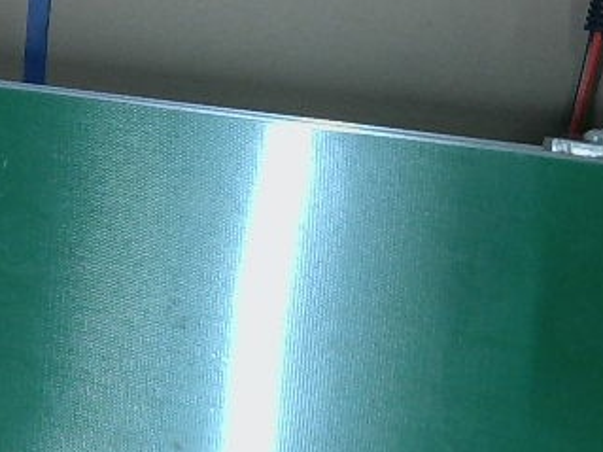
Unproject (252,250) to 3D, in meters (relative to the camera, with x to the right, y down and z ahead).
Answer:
(-0.013, 0.006, 0.231)

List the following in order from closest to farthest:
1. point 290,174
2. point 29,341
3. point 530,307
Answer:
point 530,307 < point 290,174 < point 29,341

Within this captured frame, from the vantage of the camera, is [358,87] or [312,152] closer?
[312,152]

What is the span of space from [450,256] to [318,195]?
0.037m

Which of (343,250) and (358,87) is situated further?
(358,87)

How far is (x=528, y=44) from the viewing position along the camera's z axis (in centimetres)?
25.9

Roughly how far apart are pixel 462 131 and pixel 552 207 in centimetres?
7.7

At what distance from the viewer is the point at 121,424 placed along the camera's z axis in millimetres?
253

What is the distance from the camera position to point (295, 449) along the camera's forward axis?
0.758 feet

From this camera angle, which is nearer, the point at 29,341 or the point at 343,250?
the point at 343,250

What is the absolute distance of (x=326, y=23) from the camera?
28.5cm

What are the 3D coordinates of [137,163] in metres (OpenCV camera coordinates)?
(-0.045, -0.017, 0.243)

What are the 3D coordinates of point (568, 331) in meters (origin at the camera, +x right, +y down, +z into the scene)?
(0.062, 0.025, 0.200)

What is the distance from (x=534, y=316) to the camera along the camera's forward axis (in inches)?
7.97

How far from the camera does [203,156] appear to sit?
234 millimetres

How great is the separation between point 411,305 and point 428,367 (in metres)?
0.016

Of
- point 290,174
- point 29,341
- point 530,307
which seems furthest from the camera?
point 29,341

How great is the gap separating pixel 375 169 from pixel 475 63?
72mm

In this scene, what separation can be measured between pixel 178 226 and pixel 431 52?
0.320 ft

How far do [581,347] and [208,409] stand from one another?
0.101 metres

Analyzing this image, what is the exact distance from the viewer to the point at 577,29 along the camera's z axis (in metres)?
0.252

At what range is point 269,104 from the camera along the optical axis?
0.972 feet

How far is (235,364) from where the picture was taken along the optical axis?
0.236 m
